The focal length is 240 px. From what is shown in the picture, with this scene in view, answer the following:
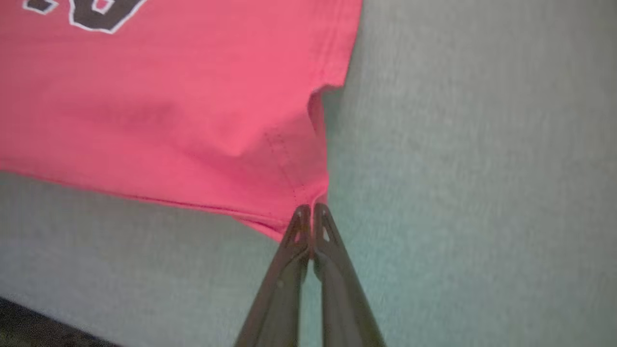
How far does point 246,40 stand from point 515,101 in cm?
19.8

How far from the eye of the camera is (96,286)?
15.6 cm

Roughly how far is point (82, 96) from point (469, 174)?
0.255 meters

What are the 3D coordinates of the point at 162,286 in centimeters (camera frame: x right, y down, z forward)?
(-9.6, 6.2, 15.5)

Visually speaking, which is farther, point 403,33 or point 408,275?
point 403,33

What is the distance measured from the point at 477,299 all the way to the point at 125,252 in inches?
9.28

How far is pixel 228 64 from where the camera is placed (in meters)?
0.149

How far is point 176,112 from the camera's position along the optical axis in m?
0.140

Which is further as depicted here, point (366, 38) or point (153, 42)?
point (366, 38)

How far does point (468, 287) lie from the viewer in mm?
155

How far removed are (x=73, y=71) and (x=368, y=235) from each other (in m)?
0.217

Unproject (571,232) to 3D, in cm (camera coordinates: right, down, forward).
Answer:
(18.8, 2.8, 16.1)

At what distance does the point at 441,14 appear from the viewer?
0.181m

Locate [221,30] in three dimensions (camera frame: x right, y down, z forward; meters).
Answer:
(-0.056, -0.104, 0.150)

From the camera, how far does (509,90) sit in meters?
0.174

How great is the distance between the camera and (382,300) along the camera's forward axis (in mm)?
154

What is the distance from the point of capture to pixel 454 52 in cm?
17.6

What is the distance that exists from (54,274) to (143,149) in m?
0.113

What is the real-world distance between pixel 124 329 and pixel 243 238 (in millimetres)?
106

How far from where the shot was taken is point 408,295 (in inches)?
6.06
